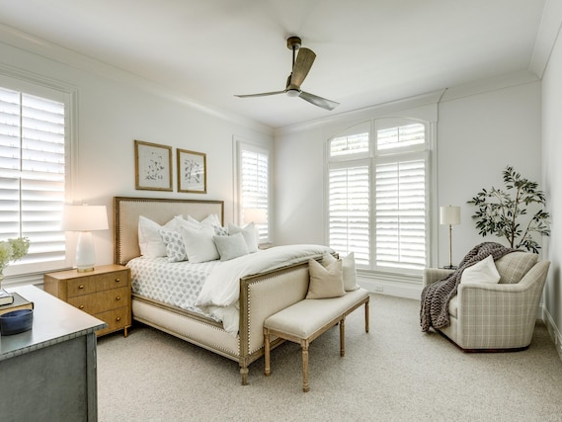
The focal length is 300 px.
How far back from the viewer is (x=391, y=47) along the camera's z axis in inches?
120

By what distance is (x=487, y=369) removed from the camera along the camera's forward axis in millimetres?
2435

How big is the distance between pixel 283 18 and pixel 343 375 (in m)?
3.01

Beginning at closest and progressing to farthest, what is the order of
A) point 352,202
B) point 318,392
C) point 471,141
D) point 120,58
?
1. point 318,392
2. point 120,58
3. point 471,141
4. point 352,202

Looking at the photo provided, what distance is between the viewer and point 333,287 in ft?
9.53

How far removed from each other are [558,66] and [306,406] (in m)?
3.64

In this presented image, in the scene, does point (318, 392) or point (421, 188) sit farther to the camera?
point (421, 188)

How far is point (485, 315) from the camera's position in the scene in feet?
8.72

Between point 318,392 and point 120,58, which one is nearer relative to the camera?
point 318,392

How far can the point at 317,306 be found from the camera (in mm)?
2649

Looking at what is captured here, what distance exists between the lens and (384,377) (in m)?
2.38

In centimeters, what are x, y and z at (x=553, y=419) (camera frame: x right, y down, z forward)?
(172, 131, 185)

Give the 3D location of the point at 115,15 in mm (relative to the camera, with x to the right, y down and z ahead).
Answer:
(-1389, -1642, 2575)

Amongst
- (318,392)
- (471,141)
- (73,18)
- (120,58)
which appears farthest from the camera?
(471,141)

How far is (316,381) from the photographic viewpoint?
2329 millimetres

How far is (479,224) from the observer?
3651 millimetres

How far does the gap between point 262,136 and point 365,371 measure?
171 inches

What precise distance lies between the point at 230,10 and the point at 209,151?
2450mm

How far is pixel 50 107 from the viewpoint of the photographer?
3.12 metres

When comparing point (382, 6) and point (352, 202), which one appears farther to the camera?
point (352, 202)

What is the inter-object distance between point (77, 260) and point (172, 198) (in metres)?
1.43

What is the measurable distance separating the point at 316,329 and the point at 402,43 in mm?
2813

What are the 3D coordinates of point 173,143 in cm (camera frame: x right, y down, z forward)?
(-149, -93, 423)
